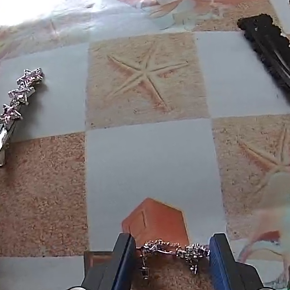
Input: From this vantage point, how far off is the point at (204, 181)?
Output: 13.4 cm
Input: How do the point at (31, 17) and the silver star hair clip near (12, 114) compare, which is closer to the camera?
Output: the silver star hair clip near (12, 114)
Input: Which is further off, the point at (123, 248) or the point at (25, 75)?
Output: the point at (25, 75)
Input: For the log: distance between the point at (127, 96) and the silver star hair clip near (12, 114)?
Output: 6.7 cm
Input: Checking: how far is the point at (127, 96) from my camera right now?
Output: 15.4 cm
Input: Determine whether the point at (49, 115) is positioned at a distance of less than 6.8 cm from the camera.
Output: no
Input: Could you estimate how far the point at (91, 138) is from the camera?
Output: 14.6 cm
